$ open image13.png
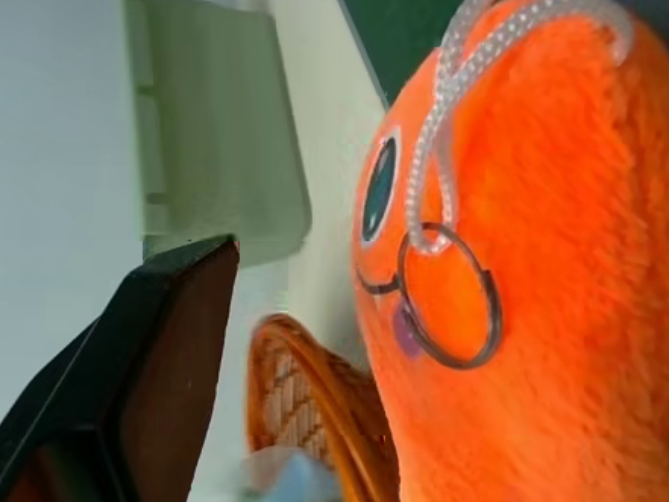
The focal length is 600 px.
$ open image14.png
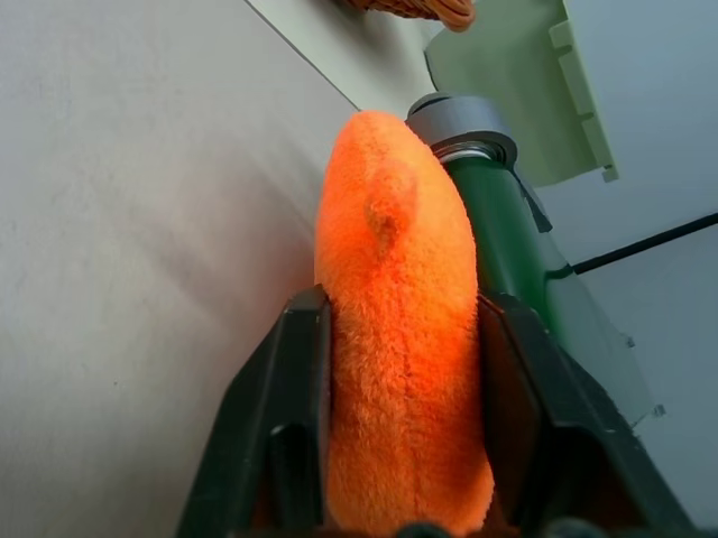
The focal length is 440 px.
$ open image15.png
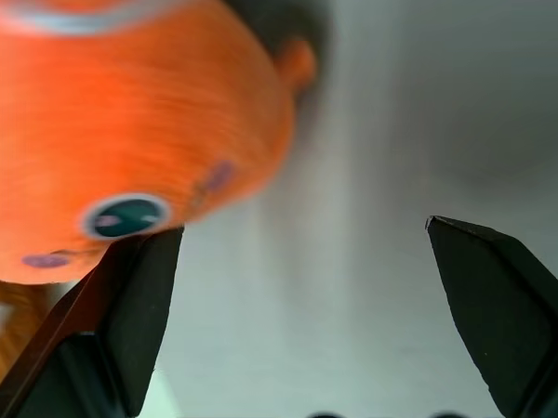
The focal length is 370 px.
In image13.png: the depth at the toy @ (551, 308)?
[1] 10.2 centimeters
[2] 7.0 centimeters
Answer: 2
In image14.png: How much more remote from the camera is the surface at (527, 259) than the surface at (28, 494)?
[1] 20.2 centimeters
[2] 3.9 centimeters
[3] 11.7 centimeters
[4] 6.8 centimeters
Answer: 2
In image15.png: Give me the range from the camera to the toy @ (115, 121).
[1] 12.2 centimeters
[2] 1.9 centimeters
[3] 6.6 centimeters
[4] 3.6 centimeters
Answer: 3
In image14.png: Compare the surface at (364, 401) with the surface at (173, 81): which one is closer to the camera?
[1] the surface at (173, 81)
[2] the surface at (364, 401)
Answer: 2
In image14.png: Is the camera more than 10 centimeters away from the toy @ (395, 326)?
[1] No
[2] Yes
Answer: 1
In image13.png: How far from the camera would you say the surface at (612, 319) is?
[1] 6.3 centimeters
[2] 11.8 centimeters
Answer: 1
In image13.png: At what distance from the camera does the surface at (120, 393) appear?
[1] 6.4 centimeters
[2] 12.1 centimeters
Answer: 1
